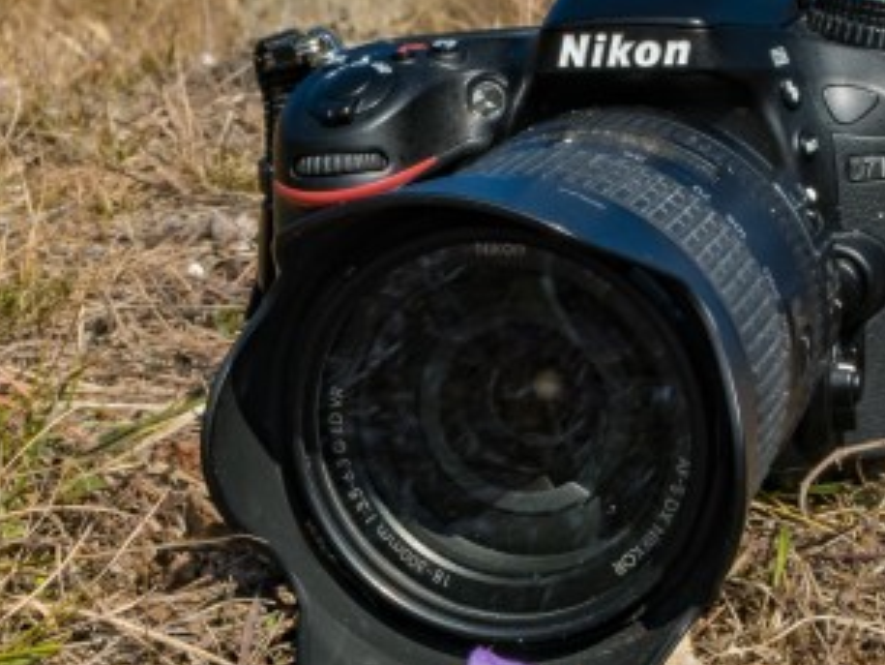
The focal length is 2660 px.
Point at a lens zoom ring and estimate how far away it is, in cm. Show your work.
Position in the image: (703, 233)
Opposite edges: (578, 111), (816, 352)
Apparent size = sqrt((816 - 578)**2 + (352 - 111)**2) = 339 px
True size ~ 5.6 cm
Distance from the camera = focal length * true size / apparent size = 2660 * 5.6 / 339 = 43.9 cm
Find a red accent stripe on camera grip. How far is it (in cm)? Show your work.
Position in the image: (352, 190)
Opposite edges: (285, 201), (436, 161)
Apparent size = sqrt((436 - 285)**2 + (201 - 161)**2) = 156 px
True size ~ 2.9 cm
Distance from the camera = focal length * true size / apparent size = 2660 * 2.9 / 156 = 49.4 cm
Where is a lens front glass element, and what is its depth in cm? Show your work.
Position in the image: (503, 428)
Opposite edges: (332, 286), (660, 564)
Apparent size = sqrt((660 - 332)**2 + (564 - 286)**2) = 430 px
True size ~ 7.2 cm
Distance from the camera = focal length * true size / apparent size = 2660 * 7.2 / 430 = 44.5 cm
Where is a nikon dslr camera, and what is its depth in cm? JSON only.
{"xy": [593, 306], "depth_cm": 43.0}
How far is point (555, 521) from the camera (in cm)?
44.2
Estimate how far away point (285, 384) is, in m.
0.448
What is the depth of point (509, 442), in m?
0.450
